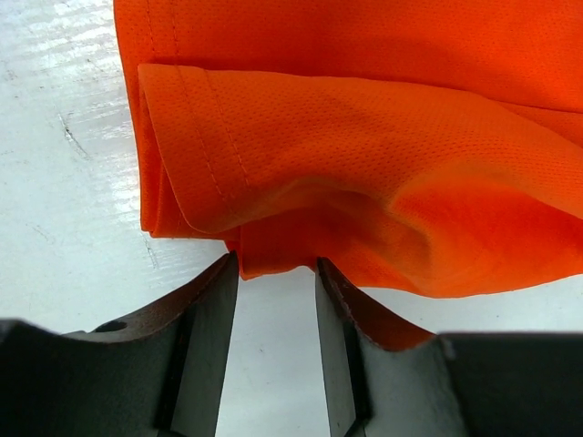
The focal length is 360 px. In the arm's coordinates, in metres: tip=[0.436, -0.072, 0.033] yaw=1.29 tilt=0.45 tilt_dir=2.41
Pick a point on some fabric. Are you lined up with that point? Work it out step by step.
Fabric: at (395, 138)
Spot straight below the gripper: (274, 256)
Gap right in the image: about 0.028 m
Gap up in the image: about 0.060 m
Image right, in the arm's axes = (cos(yaw), sin(yaw)) = (cos(1.29), sin(1.29)) = (0.277, 0.961)
Image up, in the arm's axes = (-sin(yaw), cos(yaw)) = (-0.961, 0.277)
Move = gap right * image right + gap up * image up = 0.028 * (0.277, 0.961) + 0.060 * (-0.961, 0.277) = (-0.050, 0.044) m
Goal = tip + move = (0.436, -0.072) + (-0.050, 0.044) = (0.386, -0.028) m
Length of the move = sqrt((-0.050)^2 + 0.044^2) = 0.067 m
Lined up (within 0.02 m)? 0.067 >= 0.02, so no
